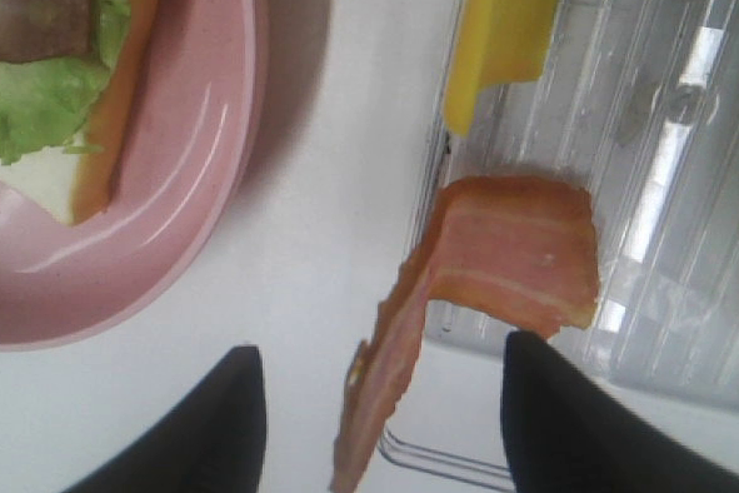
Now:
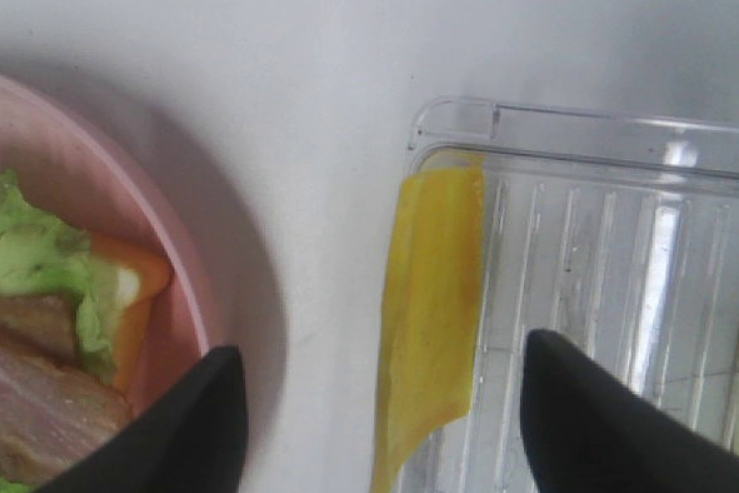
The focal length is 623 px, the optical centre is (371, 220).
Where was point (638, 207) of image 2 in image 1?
out of view
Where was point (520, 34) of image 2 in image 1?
out of view
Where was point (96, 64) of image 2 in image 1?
out of view
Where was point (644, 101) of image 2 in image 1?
out of view
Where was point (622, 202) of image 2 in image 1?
out of view
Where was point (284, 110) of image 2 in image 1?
out of view
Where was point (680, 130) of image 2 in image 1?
out of view
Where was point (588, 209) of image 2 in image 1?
out of view
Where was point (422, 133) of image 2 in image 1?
out of view
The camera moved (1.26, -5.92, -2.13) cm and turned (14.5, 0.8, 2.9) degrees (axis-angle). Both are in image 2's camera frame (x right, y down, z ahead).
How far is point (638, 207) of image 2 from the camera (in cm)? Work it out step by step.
In image 1: out of view, so can't triangulate
Estimated depth ≈ 19.6 cm
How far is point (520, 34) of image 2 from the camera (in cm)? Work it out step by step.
In image 1: out of view, so can't triangulate
Estimated depth ≈ 19.6 cm
